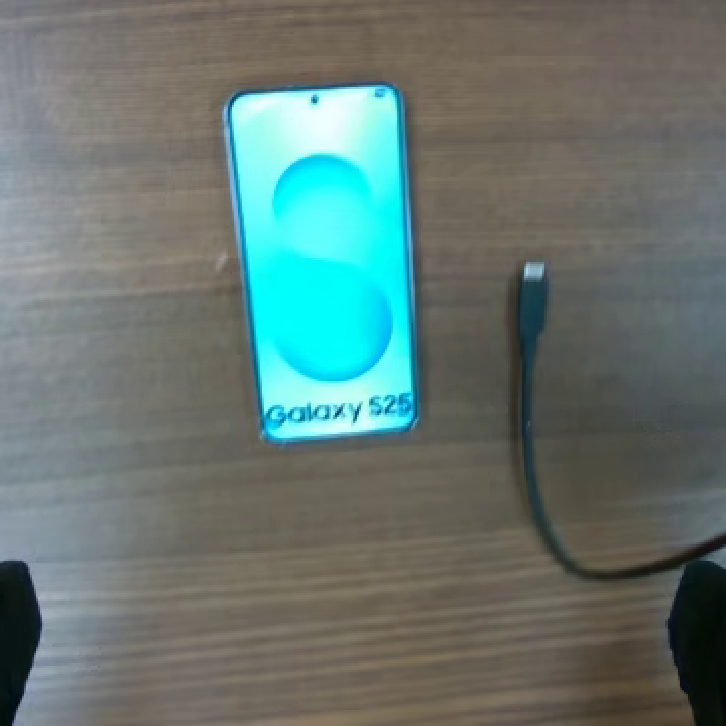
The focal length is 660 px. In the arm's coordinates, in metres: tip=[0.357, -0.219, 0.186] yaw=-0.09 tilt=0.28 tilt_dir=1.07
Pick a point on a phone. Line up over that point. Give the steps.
Phone: pixel (315, 138)
Where the gripper would land: (307, 354)
Gap right in the picture ≈ 0.004 m
Gap up in the picture ≈ 0.089 m
Picture right, in the arm's axes = (cos(yaw), sin(yaw)) = (cos(-0.09), sin(-0.09)) = (0.996, -0.090)
Picture up, in the arm's axes = (-sin(yaw), cos(yaw)) = (0.090, 0.996)
Move = gap right × picture right + gap up × picture up = 0.004 × (0.996, -0.090) + 0.089 × (0.090, 0.996) = (0.012, 0.088) m
Goal = tip + move = (0.357, -0.219) + (0.012, 0.088) = (0.369, -0.131) m
Distance to move = √(0.012² + 0.088²) = 0.089 m
Lined up already (within 0.02 m)? 0.089 ≥ 0.02, so no
